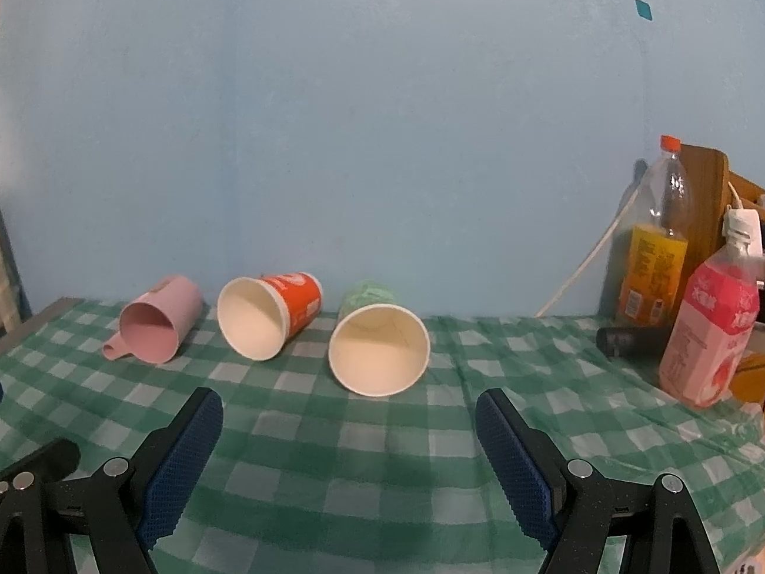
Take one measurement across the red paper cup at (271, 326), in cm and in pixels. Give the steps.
True size ≈ 8.3 cm
Edge pixels: (267, 276), (274, 356)
Size in the image = sqrt((274 - 267)^2 + (356 - 276)^2) = 80 px
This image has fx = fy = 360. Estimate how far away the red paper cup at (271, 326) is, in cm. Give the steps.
Distance = focal length * true size / size in the image = 360 * 8.3 / 80 = 37.4 cm
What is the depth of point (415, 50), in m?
0.34
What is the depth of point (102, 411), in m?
0.27
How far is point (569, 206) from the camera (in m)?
0.39
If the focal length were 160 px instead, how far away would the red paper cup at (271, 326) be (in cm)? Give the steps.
Distance = focal length * true size / size in the image = 160 * 8.3 / 80 = 16.6 cm
